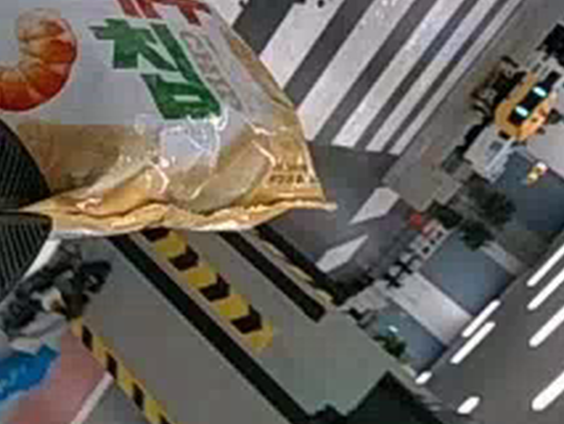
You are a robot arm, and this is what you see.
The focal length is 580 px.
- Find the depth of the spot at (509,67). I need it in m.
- 6.484m
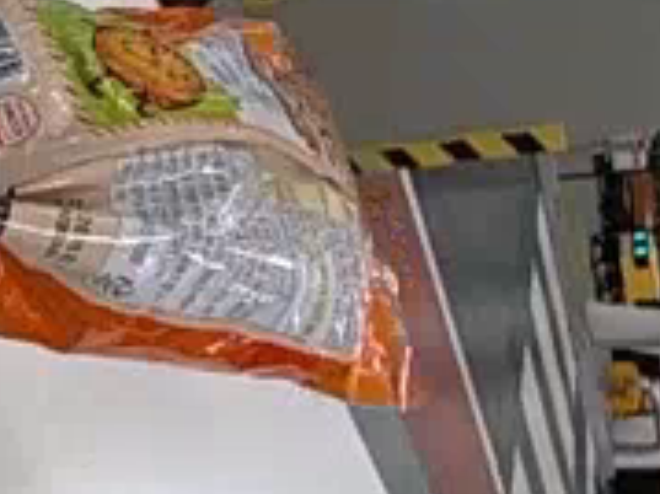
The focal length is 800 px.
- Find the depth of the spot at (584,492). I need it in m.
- 7.910m
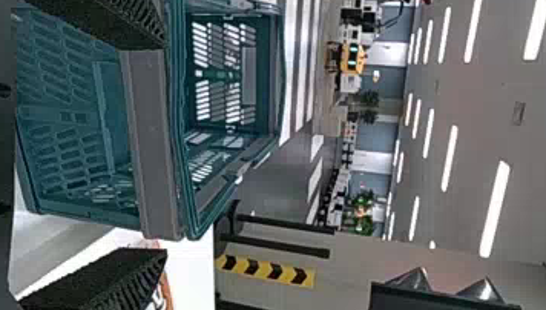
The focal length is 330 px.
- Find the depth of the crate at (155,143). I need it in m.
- 0.245m
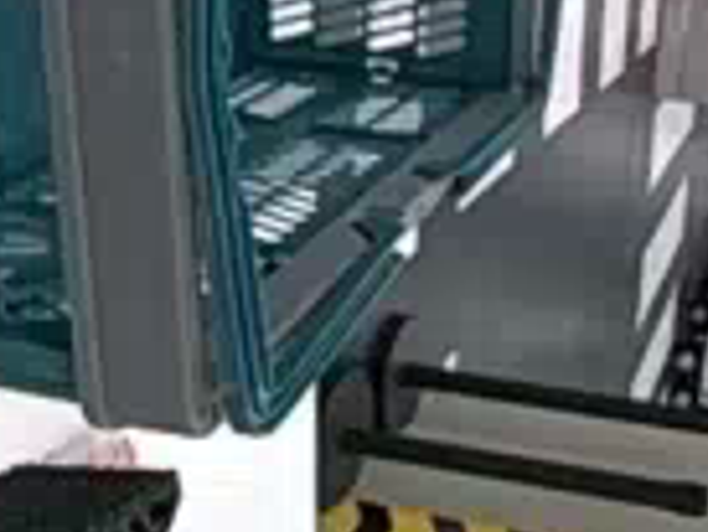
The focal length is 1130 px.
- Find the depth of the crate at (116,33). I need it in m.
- 0.252m
